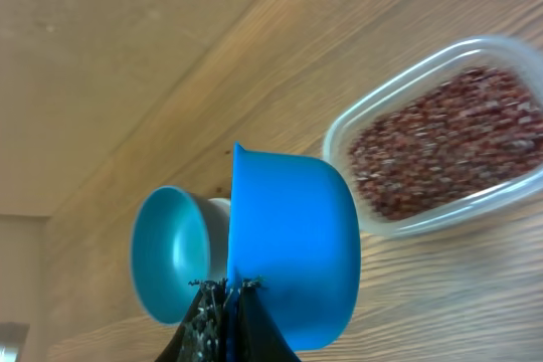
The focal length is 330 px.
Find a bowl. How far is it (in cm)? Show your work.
Location: (502, 51)
Endpoints: (414, 65), (488, 212)
Apparent span = sqrt((488 - 414)**2 + (212 - 65)**2) = 165 px
Physical span ~ 11.9 cm
Distance = focal length * physical span / apparent span = 330 * 11.9 / 165 = 23.8 cm
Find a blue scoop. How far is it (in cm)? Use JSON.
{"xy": [294, 246], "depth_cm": 10.1}
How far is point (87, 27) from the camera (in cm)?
46.8
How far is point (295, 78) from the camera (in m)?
0.419
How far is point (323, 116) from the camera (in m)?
0.384
